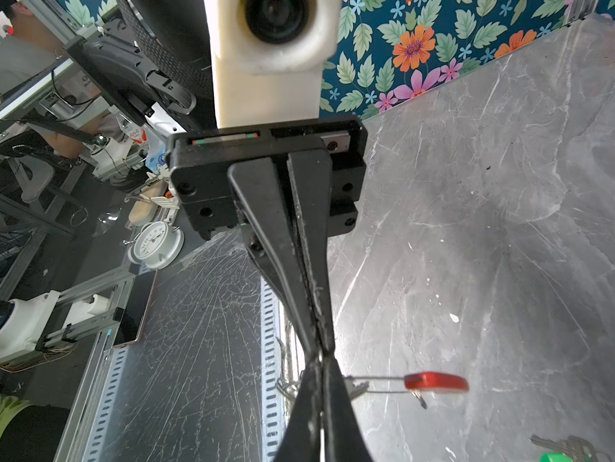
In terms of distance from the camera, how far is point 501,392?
310 millimetres

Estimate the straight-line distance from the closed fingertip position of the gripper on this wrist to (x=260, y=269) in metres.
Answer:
0.048

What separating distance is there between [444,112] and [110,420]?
2.970ft

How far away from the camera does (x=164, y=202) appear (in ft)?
2.571

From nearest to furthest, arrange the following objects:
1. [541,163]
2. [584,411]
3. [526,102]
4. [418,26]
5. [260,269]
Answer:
[260,269] < [584,411] < [541,163] < [526,102] < [418,26]

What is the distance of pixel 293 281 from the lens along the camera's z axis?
101 mm

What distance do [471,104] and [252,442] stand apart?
2.367 ft

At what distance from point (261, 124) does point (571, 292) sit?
0.434 metres

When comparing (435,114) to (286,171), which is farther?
(435,114)

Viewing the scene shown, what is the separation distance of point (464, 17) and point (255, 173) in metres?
0.745

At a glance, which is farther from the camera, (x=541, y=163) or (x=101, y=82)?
(x=541, y=163)

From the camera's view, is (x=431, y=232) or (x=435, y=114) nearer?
(x=431, y=232)

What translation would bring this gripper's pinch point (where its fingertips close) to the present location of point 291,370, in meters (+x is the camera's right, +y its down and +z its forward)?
(-0.029, 0.162, 0.331)

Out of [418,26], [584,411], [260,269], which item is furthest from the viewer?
[418,26]

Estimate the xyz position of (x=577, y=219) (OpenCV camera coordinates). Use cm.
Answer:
(39.5, -1.6, 35.8)

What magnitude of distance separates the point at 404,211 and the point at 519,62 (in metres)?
0.433

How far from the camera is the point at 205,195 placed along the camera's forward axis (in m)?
0.125

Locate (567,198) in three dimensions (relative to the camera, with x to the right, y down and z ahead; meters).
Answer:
(0.401, -0.047, 0.376)

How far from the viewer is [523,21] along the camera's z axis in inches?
22.92

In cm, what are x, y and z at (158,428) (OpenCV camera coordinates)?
(-25.8, 32.1, 47.8)

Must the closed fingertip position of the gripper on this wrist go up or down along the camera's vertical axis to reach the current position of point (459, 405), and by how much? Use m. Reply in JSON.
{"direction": "down", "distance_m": 0.157}

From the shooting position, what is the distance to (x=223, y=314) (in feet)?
1.766

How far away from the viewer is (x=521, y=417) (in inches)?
11.53

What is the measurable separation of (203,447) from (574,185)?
2.289 ft

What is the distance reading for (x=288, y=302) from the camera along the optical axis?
0.101m

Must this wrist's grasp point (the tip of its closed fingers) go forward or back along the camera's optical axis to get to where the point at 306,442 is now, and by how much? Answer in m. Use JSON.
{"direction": "back", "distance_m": 0.034}

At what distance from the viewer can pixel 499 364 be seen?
323 millimetres
